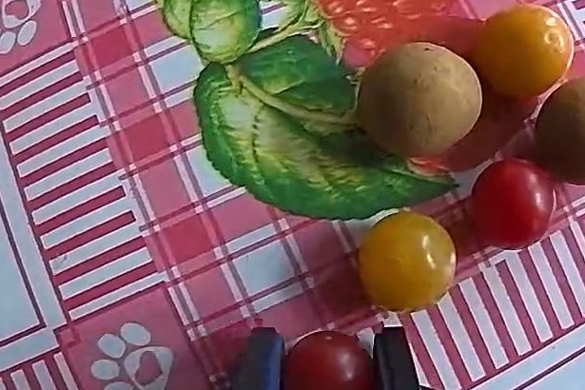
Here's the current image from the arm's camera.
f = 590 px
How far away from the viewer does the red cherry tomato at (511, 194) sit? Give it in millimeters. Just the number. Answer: 123
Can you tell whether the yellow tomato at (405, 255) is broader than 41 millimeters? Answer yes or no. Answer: no
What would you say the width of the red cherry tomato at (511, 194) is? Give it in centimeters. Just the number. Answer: 1.8
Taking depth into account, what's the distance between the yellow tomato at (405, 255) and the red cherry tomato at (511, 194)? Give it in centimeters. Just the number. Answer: 2.7
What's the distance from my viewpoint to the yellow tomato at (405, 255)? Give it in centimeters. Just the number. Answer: 11.7
